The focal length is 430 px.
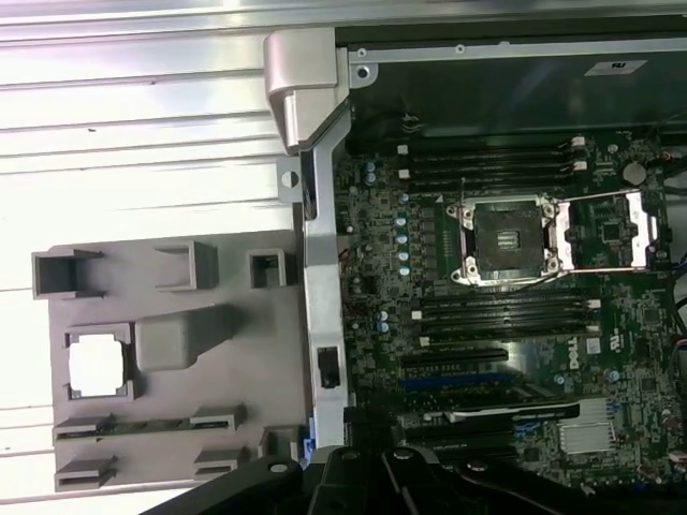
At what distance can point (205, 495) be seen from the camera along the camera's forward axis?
9.3cm

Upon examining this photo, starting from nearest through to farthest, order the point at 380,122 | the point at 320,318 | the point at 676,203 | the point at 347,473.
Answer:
the point at 347,473 → the point at 320,318 → the point at 380,122 → the point at 676,203

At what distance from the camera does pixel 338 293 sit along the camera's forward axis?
8.09 inches

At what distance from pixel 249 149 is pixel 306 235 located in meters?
0.189

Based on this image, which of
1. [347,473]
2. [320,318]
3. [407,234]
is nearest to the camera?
[347,473]

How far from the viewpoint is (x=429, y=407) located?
0.301 metres

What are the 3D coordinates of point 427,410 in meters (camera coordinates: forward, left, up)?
(0.295, -0.059, -0.103)

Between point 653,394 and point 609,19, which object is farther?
point 653,394

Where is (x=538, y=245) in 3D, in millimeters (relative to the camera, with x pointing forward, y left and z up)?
(360, -166, 15)

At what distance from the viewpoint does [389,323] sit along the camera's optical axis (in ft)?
1.169

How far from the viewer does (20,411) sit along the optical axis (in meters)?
0.364

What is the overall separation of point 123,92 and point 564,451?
1.619 ft

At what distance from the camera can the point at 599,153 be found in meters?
0.368

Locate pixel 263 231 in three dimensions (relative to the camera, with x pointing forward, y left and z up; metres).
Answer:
(0.370, 0.070, 0.027)

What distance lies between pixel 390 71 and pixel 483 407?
22.2 cm

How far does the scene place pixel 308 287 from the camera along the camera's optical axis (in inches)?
8.10

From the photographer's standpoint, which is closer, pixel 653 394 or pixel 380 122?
pixel 380 122

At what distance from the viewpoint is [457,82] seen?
0.251m

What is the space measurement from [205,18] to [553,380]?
1.456 ft

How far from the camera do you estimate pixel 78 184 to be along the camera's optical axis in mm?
372

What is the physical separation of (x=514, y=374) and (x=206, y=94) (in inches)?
14.34

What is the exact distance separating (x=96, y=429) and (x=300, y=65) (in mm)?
319
